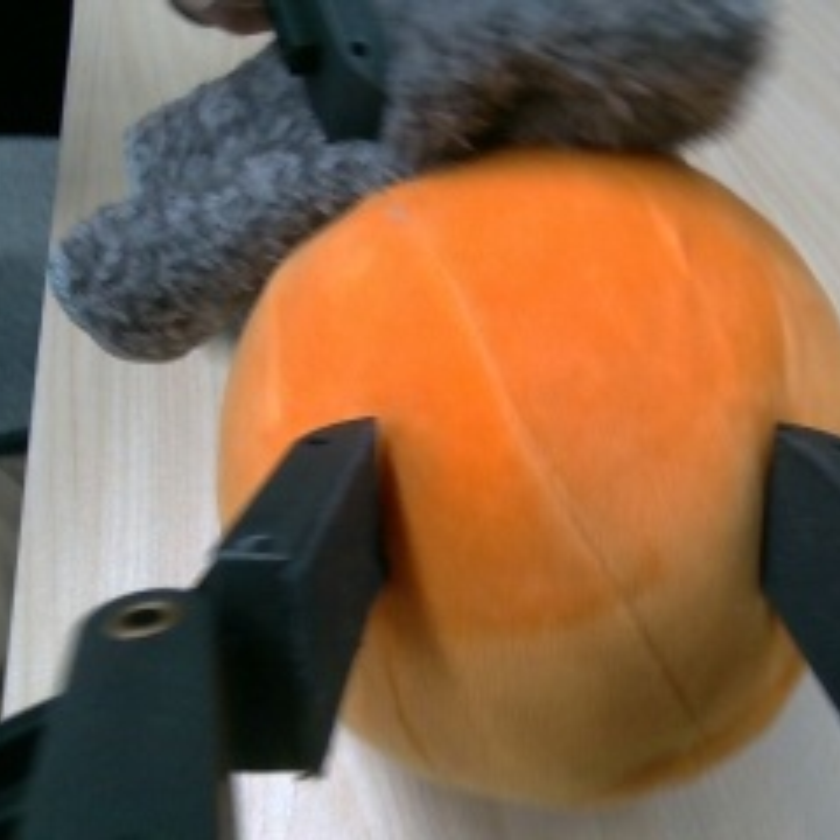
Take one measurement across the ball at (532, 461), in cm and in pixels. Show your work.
Real size ≈ 9.0 cm
Edges: (444, 781), (616, 157)
Size in the image = √((616 - 444)² + (781 - 157)²) = 647 px
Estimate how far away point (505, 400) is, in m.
0.09
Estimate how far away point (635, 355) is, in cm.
9.3
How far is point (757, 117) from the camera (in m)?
0.33
